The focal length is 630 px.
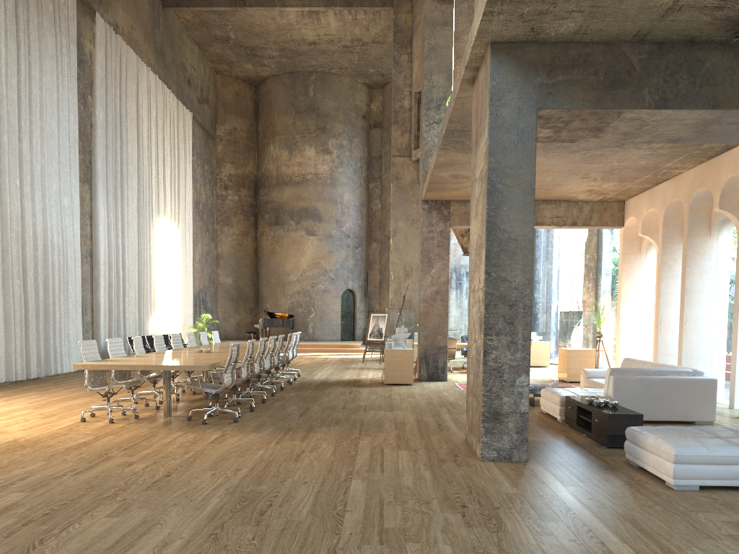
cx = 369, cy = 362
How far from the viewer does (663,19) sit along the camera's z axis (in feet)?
17.3

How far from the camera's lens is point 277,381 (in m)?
11.8

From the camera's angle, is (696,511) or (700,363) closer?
(696,511)

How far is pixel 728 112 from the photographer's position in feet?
19.1

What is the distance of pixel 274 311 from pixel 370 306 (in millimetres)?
4410

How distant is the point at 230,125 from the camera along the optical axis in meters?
27.1

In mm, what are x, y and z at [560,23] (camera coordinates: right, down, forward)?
(1617, -2876, 5373)

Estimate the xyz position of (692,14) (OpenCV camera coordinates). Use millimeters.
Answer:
(2646, -2852, 5197)

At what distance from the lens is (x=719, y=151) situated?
30.6 ft

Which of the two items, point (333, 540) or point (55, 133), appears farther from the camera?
point (55, 133)

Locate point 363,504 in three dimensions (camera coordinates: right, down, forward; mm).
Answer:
(-44, 1024, 4575)

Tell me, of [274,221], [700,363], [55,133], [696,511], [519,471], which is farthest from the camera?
[274,221]

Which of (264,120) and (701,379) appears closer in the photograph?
(701,379)

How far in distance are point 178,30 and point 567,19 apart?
67.0ft

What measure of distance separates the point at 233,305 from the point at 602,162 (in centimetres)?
2014

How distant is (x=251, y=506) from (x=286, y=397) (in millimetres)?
6167

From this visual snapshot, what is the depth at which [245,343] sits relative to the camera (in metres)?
13.9

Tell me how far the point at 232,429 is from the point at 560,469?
12.6ft

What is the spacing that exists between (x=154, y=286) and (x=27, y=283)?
6890mm

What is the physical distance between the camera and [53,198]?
532 inches

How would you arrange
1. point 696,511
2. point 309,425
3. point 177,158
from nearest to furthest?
point 696,511 → point 309,425 → point 177,158

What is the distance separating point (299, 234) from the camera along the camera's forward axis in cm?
2686

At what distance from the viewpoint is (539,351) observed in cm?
1800
